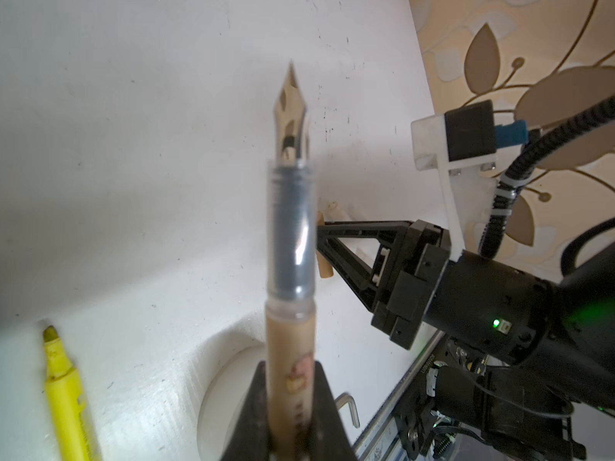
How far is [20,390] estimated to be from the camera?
0.127m

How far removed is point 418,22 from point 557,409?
659 mm

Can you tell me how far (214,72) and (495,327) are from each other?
0.275 metres

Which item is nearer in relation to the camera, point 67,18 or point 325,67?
point 67,18

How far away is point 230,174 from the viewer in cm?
22.2

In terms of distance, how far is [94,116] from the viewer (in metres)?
0.161

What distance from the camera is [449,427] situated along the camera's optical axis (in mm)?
402

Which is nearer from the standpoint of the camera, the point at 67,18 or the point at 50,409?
the point at 50,409

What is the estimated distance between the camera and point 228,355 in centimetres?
20.4

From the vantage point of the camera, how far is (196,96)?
0.209 meters

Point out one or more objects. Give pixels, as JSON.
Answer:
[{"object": "tan pen", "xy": [290, 247]}]

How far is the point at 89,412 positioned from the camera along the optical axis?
0.144m

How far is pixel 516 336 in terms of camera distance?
0.515ft

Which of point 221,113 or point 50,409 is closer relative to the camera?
point 50,409

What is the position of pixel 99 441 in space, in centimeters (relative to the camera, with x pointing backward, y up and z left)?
(-14.6, -11.9, 12.6)

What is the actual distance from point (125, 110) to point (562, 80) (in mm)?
637

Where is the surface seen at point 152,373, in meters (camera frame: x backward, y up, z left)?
(-0.168, -0.092, 0.106)

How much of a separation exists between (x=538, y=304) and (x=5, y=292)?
0.296m
